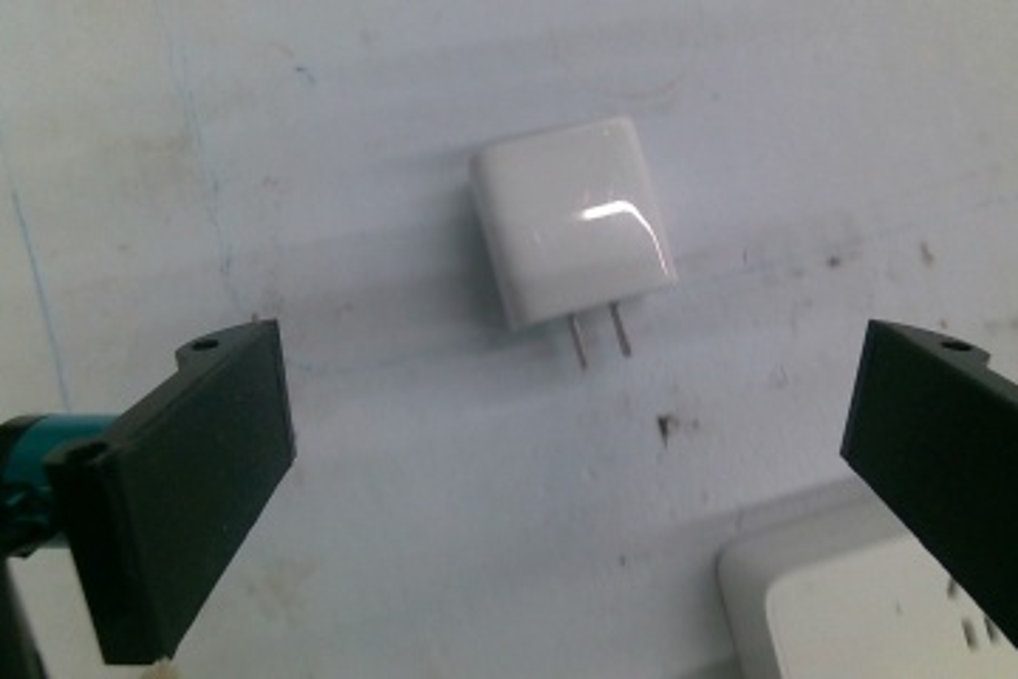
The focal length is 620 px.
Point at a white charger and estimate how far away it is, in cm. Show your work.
Pixel: (558, 179)
Opposite edges: (496, 267), (660, 224)
Size in the image = sqrt((660 - 496)^2 + (267 - 224)^2) = 170 px
Physical size ≈ 4.6 cm
Distance from the camera = focal length * physical size / size in the image = 620 * 4.6 / 170 = 16.8 cm
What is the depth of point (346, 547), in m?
0.180
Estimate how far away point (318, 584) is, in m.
0.179
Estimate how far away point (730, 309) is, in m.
0.193
